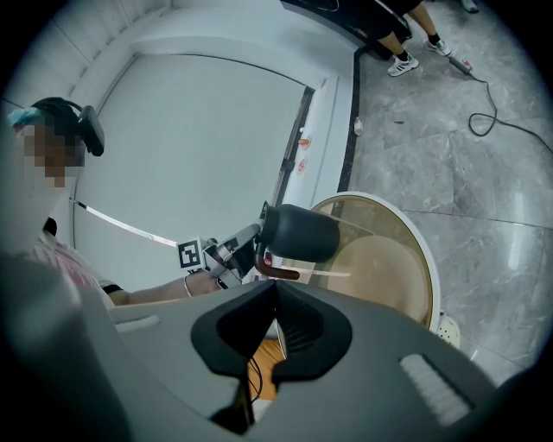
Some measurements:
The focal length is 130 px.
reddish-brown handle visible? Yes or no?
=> yes
